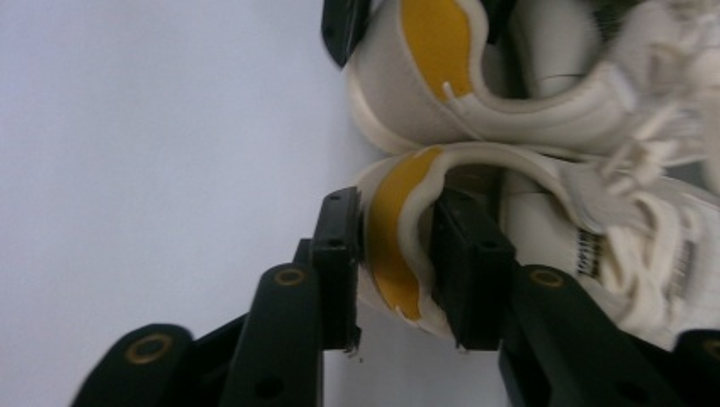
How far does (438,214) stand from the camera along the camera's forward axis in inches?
3.44

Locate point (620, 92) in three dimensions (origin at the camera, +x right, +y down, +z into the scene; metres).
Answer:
(0.055, -0.023, 0.077)

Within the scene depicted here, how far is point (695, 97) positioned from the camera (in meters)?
0.074

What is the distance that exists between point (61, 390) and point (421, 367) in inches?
5.44

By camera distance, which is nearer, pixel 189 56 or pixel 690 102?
pixel 690 102

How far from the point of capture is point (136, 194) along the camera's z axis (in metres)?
0.139

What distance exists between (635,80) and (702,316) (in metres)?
0.066

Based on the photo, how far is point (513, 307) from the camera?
68 millimetres

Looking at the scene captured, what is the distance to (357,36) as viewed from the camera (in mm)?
110

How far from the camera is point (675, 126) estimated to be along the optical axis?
0.253 ft

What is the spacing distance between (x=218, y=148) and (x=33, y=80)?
68mm

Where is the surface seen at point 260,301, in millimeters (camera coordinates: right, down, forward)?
(-17, 17, 64)

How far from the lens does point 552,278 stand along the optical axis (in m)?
0.068

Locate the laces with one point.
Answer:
(654, 229)

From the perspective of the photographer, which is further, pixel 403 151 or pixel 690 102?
pixel 403 151

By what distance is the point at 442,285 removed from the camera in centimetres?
8.5

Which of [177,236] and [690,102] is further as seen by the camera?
[177,236]

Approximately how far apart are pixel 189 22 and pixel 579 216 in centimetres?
15.1
